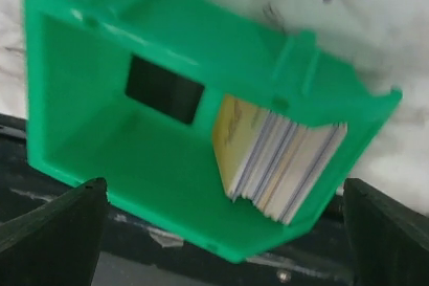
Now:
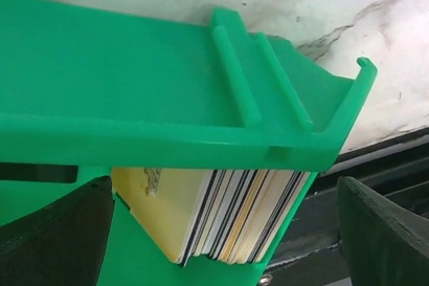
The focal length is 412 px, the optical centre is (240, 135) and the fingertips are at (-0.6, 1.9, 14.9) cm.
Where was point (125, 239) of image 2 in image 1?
[204, 167]
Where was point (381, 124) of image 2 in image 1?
out of view
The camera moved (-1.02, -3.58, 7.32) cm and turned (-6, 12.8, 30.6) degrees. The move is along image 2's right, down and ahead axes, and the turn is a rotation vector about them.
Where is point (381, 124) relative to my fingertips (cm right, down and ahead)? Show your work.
Match in image 1: out of view, so can't triangulate
Estimated depth ≈ 22.5 cm
Right of the camera = (x − centre x) × depth ÷ focal length = (381 − 240) × 22.5 ÷ 412 = 7.7 cm
Down from the camera = (y − centre y) × depth ÷ focal length = (124 − 135) × 22.5 ÷ 412 = -0.6 cm
From the fingertips = (right, down, depth) − fingertips = (7.7, -0.6, 22.5) − (-0.6, 1.9, 14.9) = (8.3, -2.5, 7.6) cm
Would closing now pinch that exact spot? no
